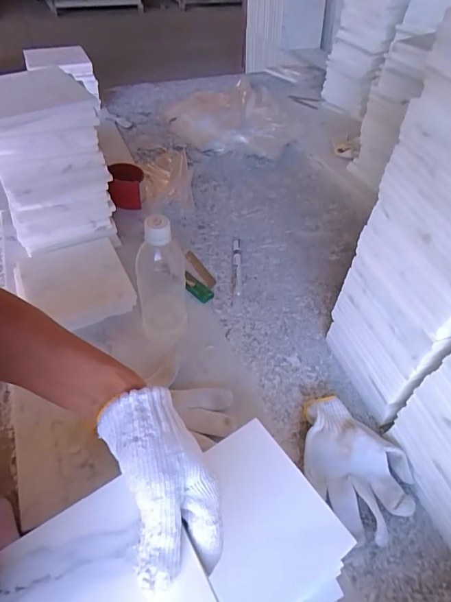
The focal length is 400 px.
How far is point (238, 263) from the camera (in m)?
0.73
